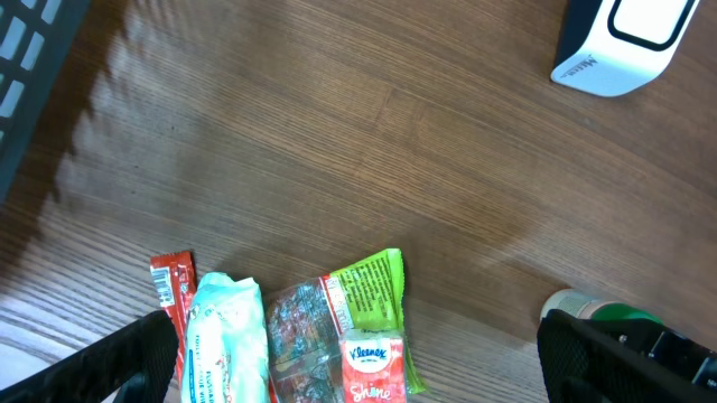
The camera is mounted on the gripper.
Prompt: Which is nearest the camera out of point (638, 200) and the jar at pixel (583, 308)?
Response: The jar at pixel (583, 308).

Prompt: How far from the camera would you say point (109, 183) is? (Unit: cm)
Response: 30.6 cm.

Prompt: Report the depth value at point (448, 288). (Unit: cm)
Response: 35.9 cm.

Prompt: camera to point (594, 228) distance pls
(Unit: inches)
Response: 15.4 in.

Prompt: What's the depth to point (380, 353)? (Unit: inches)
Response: 11.2 in.

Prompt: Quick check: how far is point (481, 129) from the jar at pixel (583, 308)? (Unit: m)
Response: 0.197 m.

